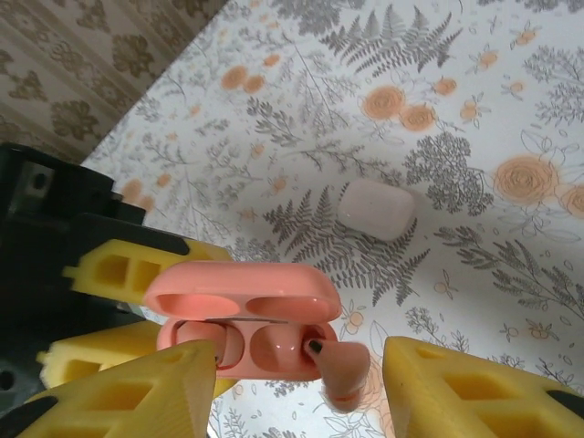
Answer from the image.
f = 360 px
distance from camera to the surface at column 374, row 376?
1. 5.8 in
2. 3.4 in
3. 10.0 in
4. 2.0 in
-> 3
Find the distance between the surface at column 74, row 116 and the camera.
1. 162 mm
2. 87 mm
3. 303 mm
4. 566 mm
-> 4
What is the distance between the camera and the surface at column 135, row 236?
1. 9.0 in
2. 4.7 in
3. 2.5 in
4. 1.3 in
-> 2
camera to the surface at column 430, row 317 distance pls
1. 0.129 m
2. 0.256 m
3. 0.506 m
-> 2
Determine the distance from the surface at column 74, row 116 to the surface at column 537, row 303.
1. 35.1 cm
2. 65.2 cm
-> 2
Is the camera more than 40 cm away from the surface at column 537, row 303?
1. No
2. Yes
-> 1
